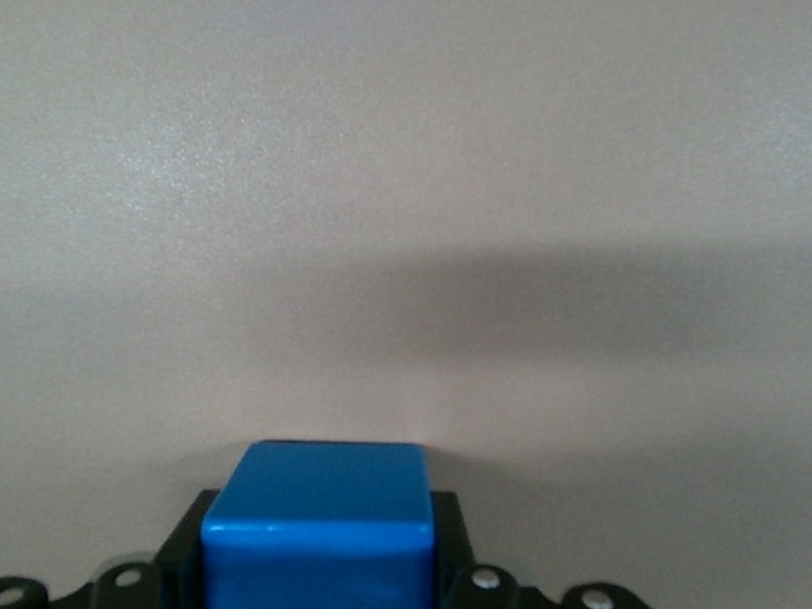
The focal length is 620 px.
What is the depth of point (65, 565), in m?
0.183
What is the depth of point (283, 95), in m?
0.162
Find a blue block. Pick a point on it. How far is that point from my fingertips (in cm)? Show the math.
Where the fingertips would meet: pixel (331, 525), depth: about 16.4 cm
Blue block: pixel (321, 528), depth: about 12.1 cm
Ahead = object depth - fingertip depth = 12.1 - 16.4 = -4.3 cm
Right of the fingertips: about 0.1 cm
Down from the fingertips: about -1.5 cm
Total distance = sqrt(ahead^2 + right^2 + down^2) = sqrt((-4.3)^2 + 0.1^2 + (-1.5)^2) = 4.6 cm
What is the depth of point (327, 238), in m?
0.166
